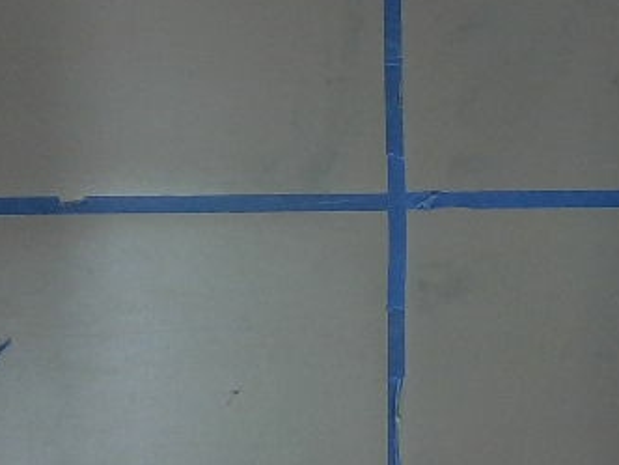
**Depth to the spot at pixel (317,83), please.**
0.483m.

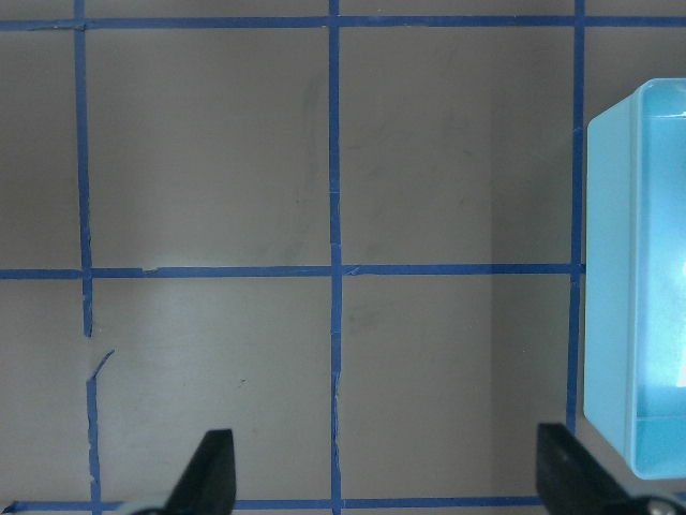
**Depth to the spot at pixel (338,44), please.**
0.474m.

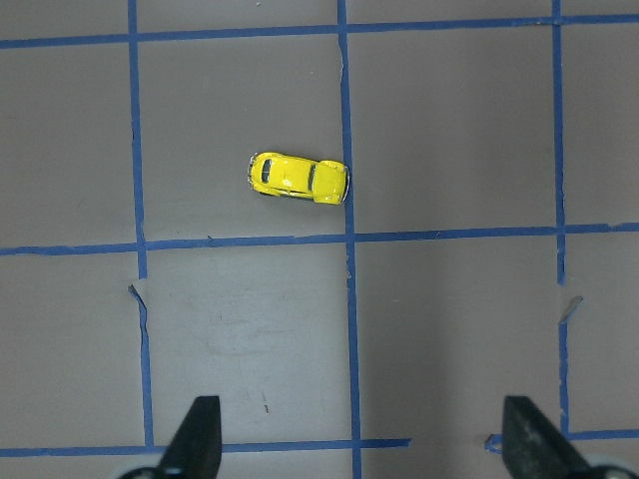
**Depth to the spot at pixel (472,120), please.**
0.526m.

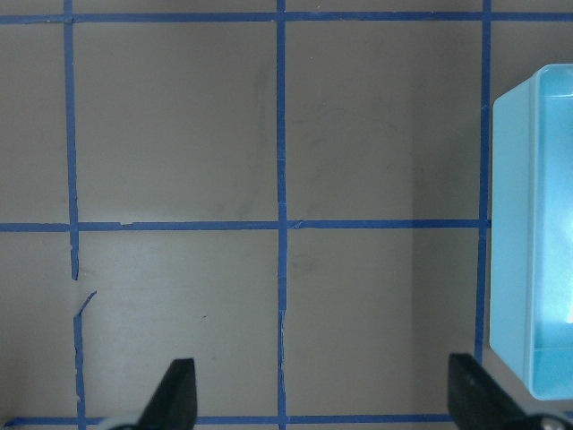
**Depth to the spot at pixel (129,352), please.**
0.498m.

